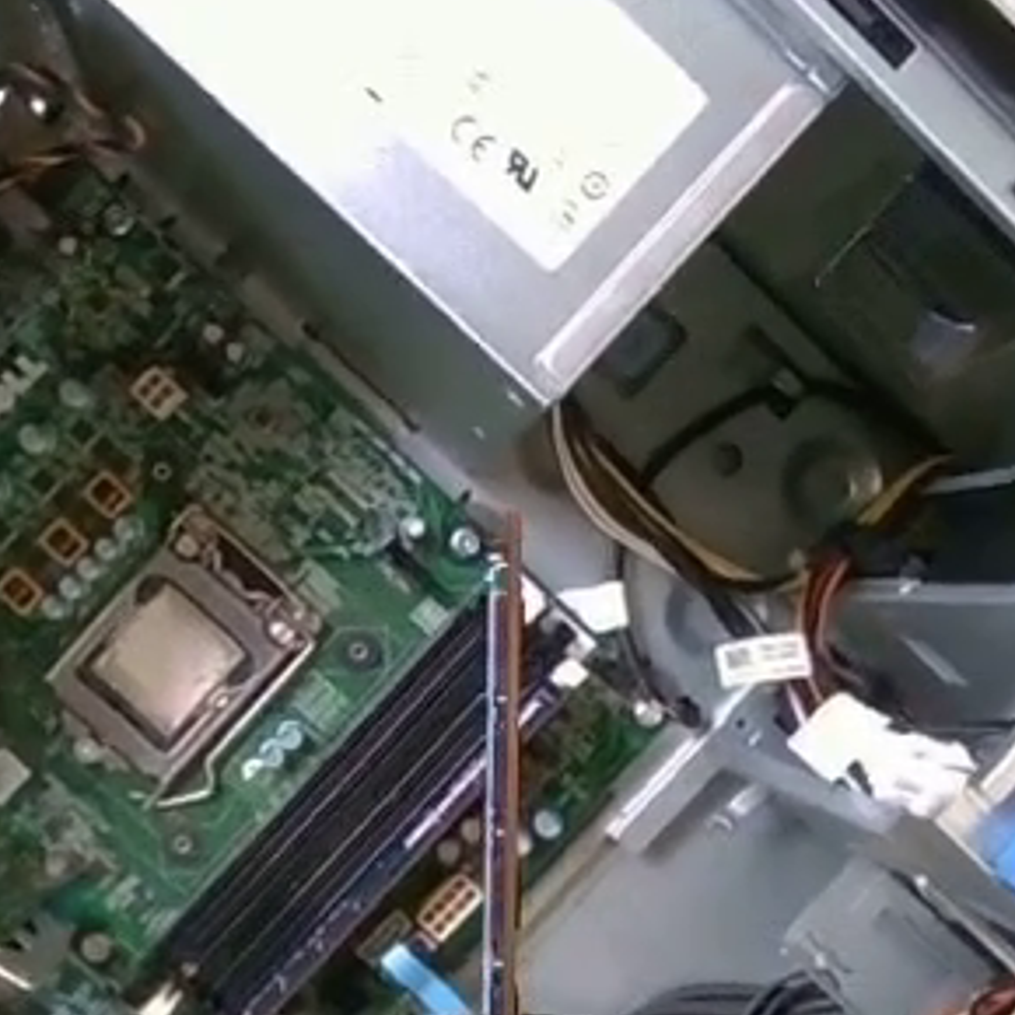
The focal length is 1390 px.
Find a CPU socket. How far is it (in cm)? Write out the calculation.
Location: (204, 635)
Edges: (113, 749), (263, 569)
Apparent span = sqrt((263 - 113)^2 + (749 - 569)^2) = 234 px
True span ≈ 6.6 cm
Depth = focal length * true span / apparent span = 1390 * 6.6 / 234 = 39.2 cm
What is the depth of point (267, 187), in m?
0.28
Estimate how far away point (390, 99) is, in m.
0.24
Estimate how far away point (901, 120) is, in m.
0.24
